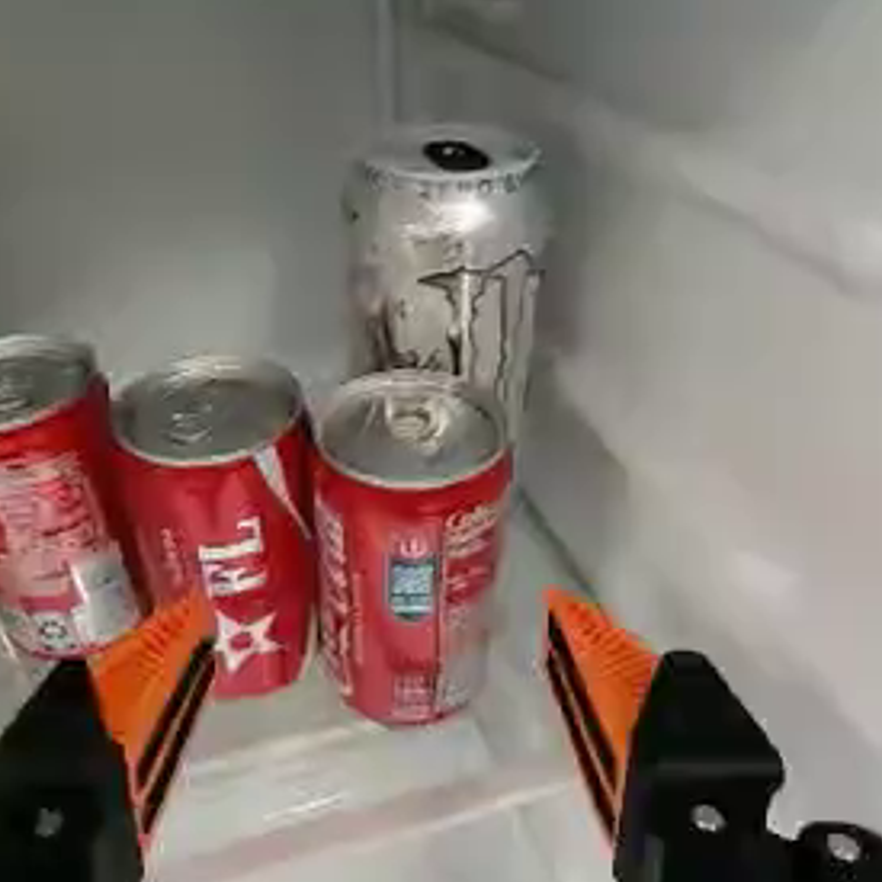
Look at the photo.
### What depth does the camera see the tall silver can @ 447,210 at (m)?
0.215 metres

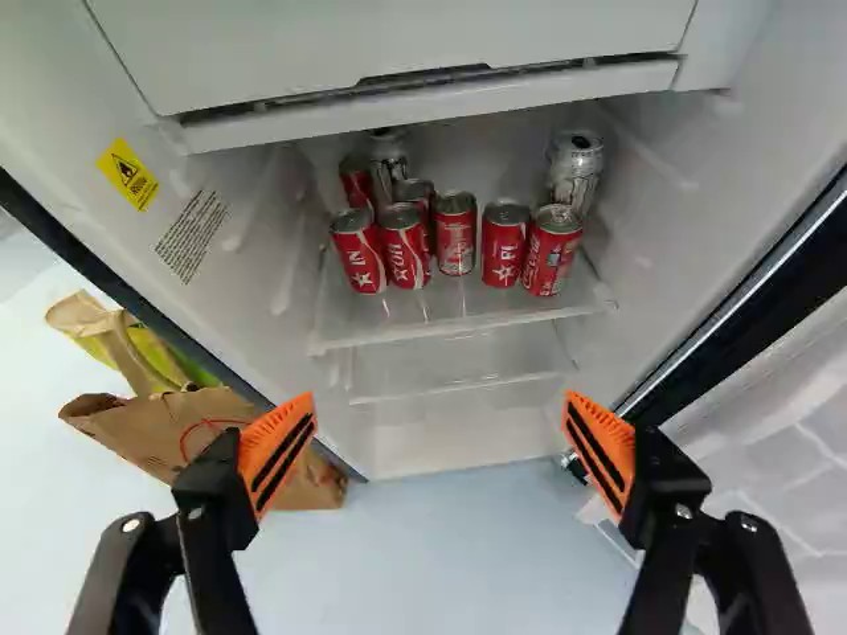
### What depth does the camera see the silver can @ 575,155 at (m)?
0.335 metres

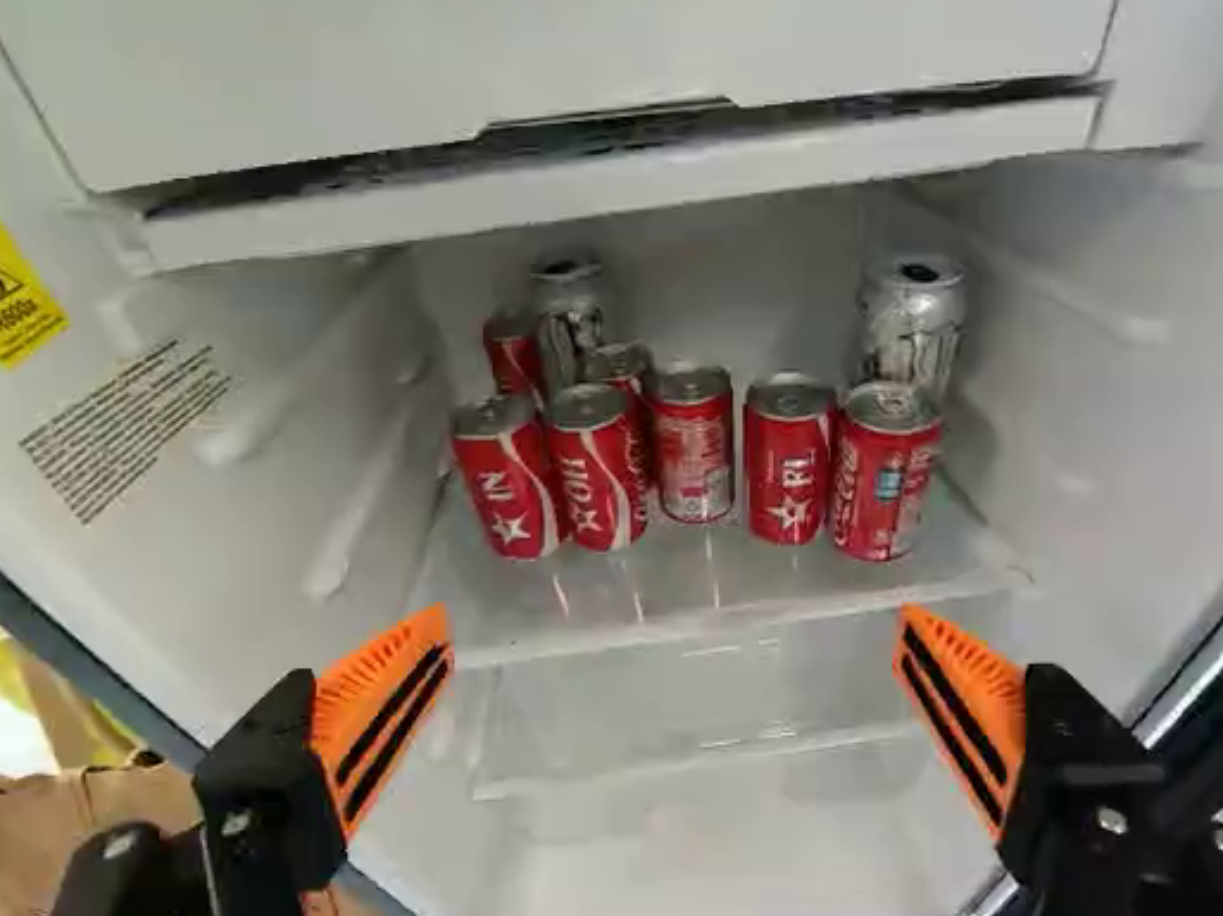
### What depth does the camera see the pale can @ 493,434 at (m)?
0.334 metres

